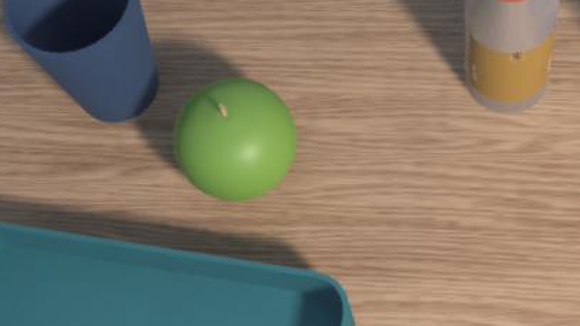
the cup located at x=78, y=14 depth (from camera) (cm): 69
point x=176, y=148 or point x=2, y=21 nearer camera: point x=176, y=148
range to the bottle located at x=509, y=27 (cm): 60
